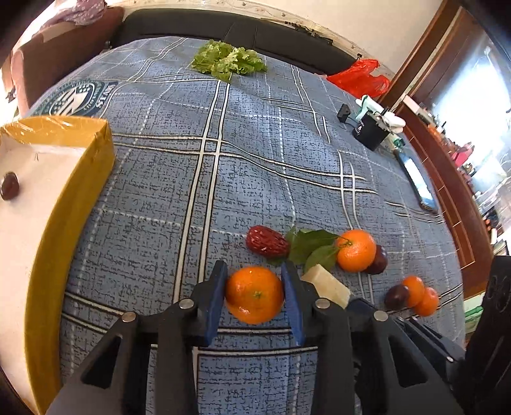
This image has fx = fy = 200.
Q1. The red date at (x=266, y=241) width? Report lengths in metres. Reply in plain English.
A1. A gripper closing on the red date at (x=266, y=241) needs an opening of about 0.020 metres.

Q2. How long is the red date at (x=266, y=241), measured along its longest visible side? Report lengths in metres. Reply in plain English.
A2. The estimated length of the red date at (x=266, y=241) is 0.033 metres.

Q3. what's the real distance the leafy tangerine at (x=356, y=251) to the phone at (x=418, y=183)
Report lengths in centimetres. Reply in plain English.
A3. Measured in 3D, the distance from the leafy tangerine at (x=356, y=251) to the phone at (x=418, y=183) is 32.3 centimetres.

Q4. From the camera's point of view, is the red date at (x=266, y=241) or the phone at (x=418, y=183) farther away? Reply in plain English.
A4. Of the phone at (x=418, y=183) and the red date at (x=266, y=241), the one farther from the camera is the phone.

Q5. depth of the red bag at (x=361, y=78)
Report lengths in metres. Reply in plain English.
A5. Looking through the camera, the red bag at (x=361, y=78) is about 0.756 metres away.

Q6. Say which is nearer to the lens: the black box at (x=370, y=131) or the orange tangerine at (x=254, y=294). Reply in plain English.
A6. Of the black box at (x=370, y=131) and the orange tangerine at (x=254, y=294), the one in front from the camera's view is the orange tangerine.

